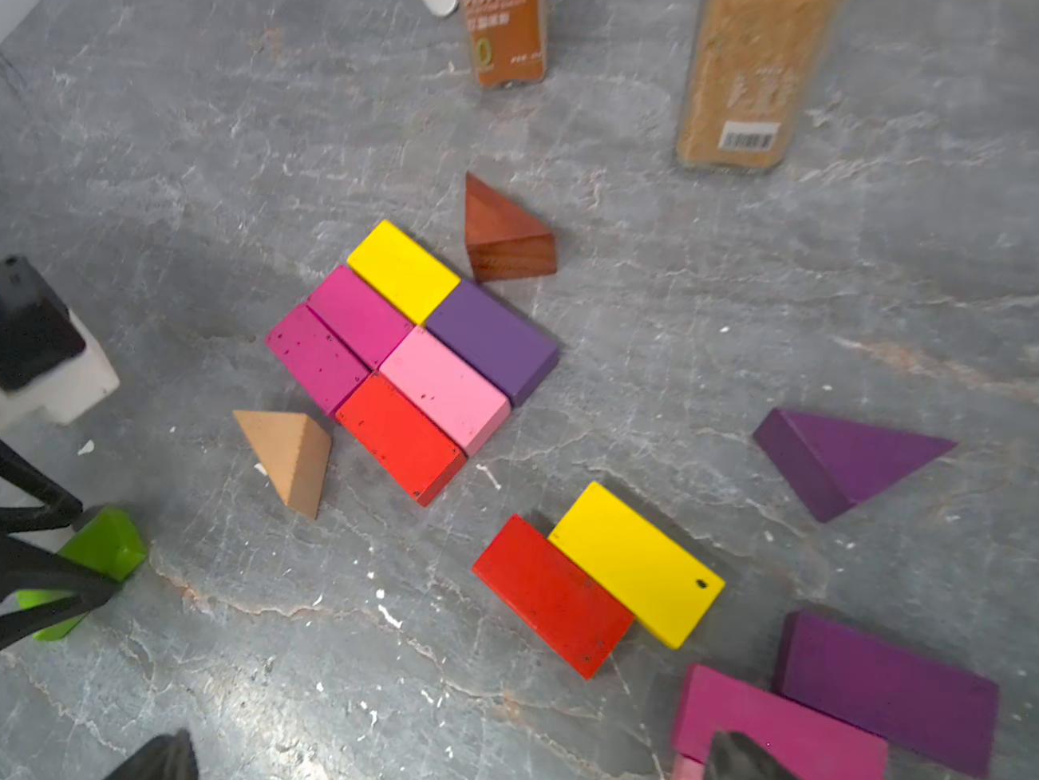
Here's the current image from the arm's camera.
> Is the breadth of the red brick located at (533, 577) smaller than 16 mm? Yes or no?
no
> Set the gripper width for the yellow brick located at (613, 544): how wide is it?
~30 mm
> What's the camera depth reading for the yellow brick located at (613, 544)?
~213 mm
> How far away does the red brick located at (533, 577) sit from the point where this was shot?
~216 mm
